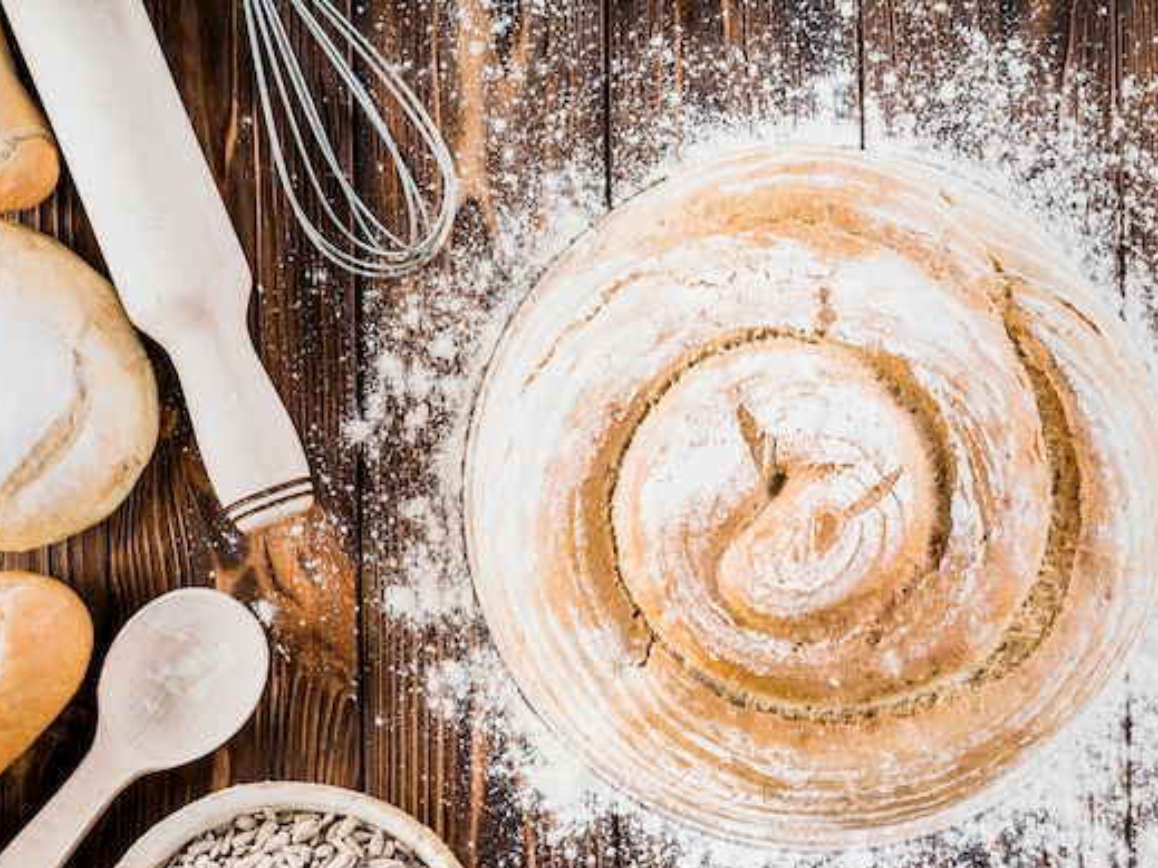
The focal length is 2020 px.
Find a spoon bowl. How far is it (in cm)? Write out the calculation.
Position in the image: (181, 677)
Edges: (123, 750), (239, 603)
Apparent size = sqrt((239 - 123)^2 + (750 - 603)^2) = 187 px
Real size: about 7.4 cm
Distance = focal length * real size / apparent size = 2020 * 7.4 / 187 = 79.9 cm
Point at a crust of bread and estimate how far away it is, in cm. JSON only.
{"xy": [819, 496], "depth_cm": 67.7}
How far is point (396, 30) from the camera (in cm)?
81.3
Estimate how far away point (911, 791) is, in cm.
73.2
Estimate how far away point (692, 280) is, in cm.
71.0
